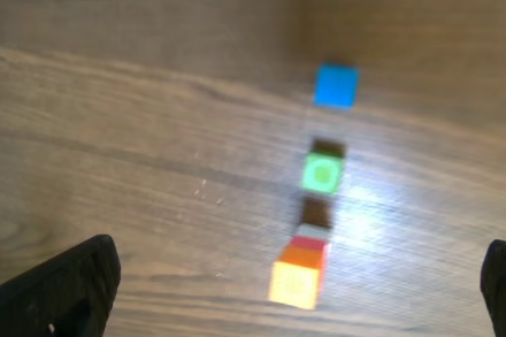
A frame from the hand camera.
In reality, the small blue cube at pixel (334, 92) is 2.6 cm wide.
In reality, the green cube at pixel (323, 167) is 2.5 cm wide.
